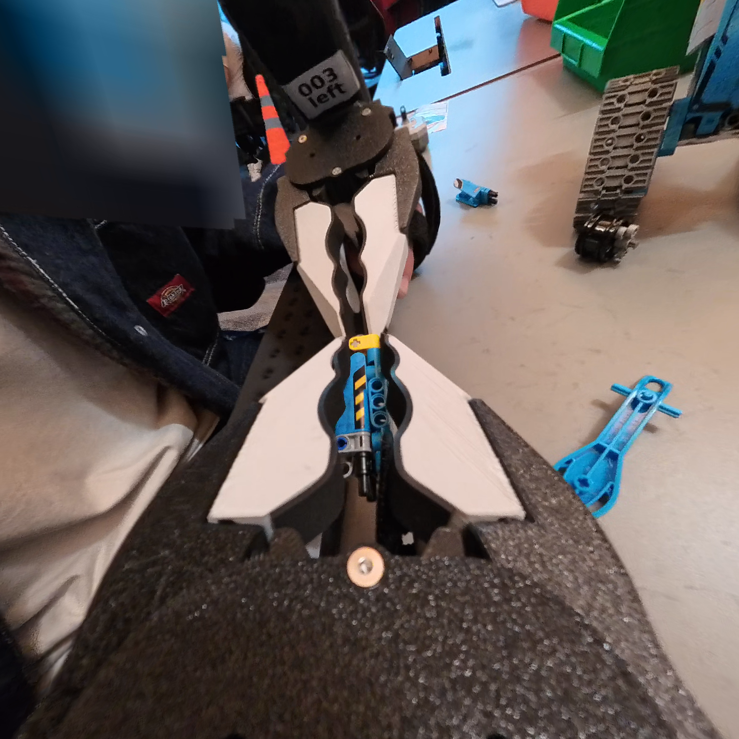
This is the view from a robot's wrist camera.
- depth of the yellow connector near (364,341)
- around 14.6 cm
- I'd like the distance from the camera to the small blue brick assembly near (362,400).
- around 13.2 cm
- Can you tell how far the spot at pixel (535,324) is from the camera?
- around 21.6 cm
